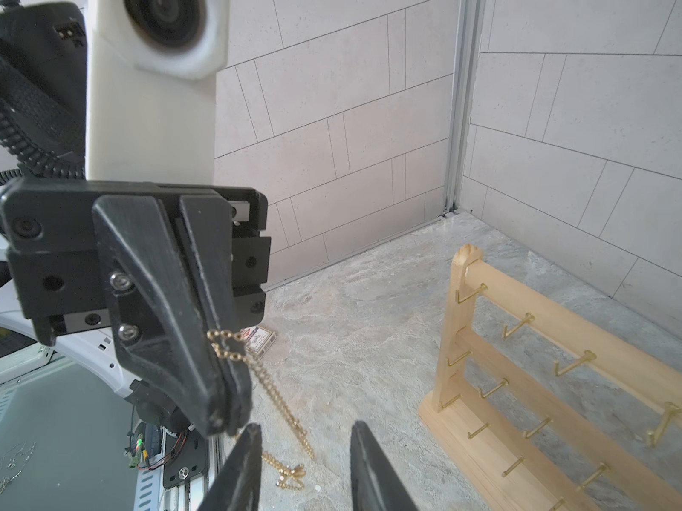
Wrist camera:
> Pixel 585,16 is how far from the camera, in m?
Around 0.503 metres.
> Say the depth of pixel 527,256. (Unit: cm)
About 67.9 centimetres from the camera.
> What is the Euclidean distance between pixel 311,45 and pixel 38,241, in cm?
approx 61.3 centimetres
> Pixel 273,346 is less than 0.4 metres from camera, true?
no
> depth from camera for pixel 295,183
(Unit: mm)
693 millimetres, roughly.
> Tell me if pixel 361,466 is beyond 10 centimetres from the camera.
no
